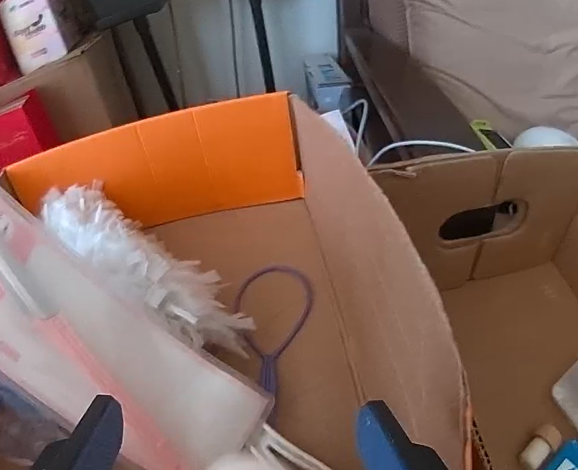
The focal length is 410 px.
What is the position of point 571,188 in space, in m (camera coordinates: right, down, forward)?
(0.262, -0.053, 0.311)

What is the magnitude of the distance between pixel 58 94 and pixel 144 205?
461 millimetres

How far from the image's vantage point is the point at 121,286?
18.1cm

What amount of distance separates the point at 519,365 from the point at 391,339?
192mm

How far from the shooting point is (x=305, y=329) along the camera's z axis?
24.6 cm

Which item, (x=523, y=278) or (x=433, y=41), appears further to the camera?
(x=433, y=41)

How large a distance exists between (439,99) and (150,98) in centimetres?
70.3

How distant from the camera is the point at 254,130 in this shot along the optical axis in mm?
299

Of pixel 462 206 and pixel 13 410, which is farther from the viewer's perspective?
pixel 462 206

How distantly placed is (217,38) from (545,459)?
1.014m

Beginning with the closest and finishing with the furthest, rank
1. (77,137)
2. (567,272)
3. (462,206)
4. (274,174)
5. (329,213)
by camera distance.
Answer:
(329,213), (462,206), (274,174), (567,272), (77,137)

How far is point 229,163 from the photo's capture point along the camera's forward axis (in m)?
0.311

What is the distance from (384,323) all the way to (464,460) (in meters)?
0.093

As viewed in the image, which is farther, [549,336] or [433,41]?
[433,41]

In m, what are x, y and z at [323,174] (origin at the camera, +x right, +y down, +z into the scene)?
(0.023, -0.041, 0.272)

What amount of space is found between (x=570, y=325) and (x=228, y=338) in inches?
12.63

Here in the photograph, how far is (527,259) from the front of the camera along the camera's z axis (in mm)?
360

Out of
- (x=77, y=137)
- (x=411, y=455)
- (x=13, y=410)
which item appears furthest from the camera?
(x=77, y=137)

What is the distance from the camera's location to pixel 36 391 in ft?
0.446

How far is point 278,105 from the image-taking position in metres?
0.290

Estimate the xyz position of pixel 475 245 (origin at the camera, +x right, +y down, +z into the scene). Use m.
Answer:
(0.163, 0.005, 0.330)

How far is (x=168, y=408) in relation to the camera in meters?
0.161

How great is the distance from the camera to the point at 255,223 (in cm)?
32.3
